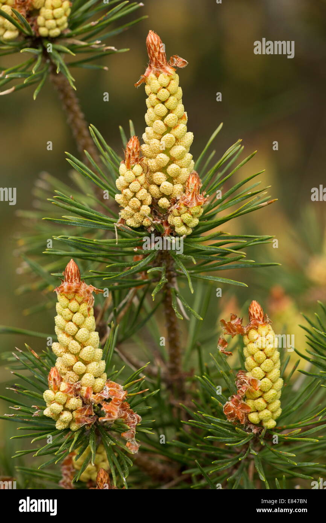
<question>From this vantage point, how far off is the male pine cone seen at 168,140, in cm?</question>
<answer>approximately 20.7 centimetres</answer>
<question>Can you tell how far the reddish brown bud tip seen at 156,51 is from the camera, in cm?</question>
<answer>approximately 20.6 centimetres</answer>
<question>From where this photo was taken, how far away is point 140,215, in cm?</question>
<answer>approximately 21.2 centimetres</answer>
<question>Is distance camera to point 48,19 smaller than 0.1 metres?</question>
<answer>no</answer>
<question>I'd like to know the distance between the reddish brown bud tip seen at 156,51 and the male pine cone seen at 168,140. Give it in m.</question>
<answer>approximately 0.023 metres</answer>
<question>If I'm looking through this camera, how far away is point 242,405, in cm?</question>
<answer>approximately 21.0 centimetres</answer>
